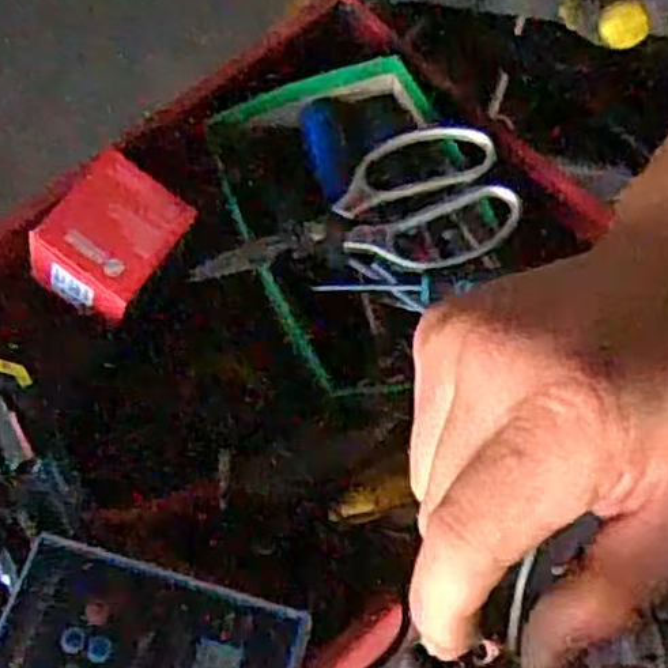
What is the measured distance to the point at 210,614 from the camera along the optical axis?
0.446 metres

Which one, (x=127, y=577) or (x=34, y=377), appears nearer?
(x=127, y=577)

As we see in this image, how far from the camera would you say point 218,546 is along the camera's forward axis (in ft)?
1.684

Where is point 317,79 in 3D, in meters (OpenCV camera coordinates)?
(-0.012, -0.172, 0.639)

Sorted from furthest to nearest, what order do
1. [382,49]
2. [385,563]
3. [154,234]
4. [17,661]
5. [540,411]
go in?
1. [382,49]
2. [154,234]
3. [385,563]
4. [17,661]
5. [540,411]

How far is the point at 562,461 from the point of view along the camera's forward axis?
0.220m

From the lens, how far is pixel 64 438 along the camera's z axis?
0.539m

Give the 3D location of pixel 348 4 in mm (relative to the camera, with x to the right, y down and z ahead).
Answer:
(10, -230, 664)

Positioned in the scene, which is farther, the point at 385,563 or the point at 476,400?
the point at 385,563

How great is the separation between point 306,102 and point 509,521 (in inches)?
18.25

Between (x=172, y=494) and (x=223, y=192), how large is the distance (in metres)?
0.197

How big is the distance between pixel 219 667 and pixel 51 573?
9.7 centimetres

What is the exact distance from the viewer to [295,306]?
0.585m

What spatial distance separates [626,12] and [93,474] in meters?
0.409

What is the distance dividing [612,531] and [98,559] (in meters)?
0.289

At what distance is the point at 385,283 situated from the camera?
58.6 cm

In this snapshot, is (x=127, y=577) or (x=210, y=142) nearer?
(x=127, y=577)

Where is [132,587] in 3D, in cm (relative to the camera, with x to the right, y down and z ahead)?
(-9.9, 12.5, 45.0)

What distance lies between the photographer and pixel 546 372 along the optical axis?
0.227 m

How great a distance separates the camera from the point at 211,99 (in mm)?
626

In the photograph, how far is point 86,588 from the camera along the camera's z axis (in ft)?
1.473

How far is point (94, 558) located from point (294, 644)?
0.108m

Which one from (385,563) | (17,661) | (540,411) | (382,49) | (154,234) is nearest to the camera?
(540,411)
